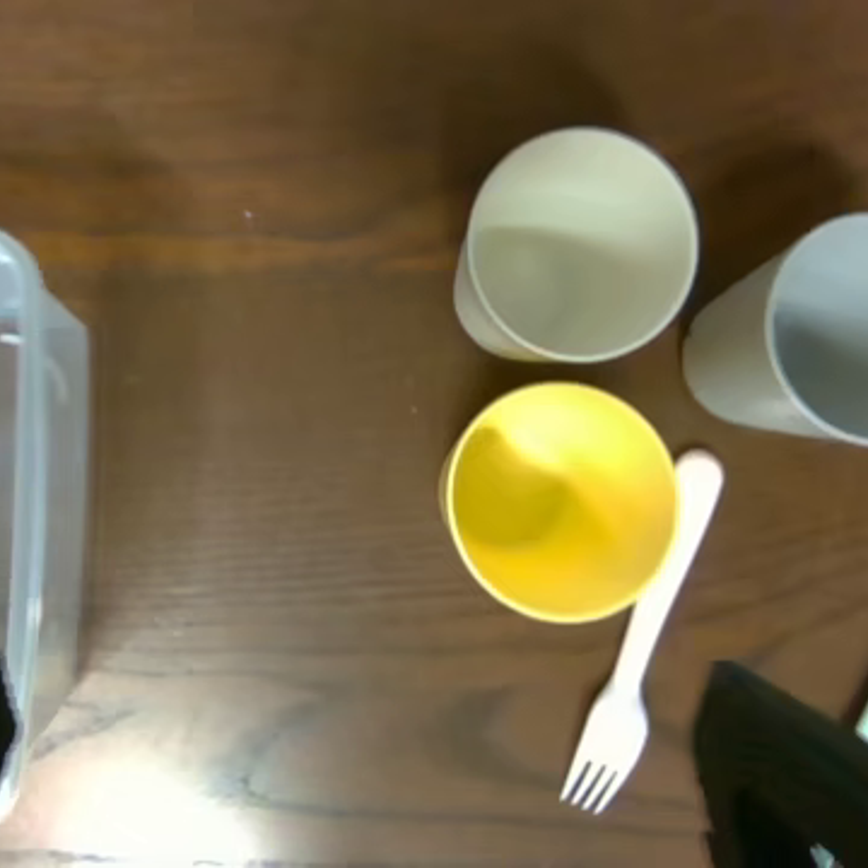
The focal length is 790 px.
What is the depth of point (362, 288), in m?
0.336
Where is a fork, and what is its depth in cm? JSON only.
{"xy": [613, 739], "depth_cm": 32.4}
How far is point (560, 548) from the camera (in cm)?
31.4
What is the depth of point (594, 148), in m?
0.259
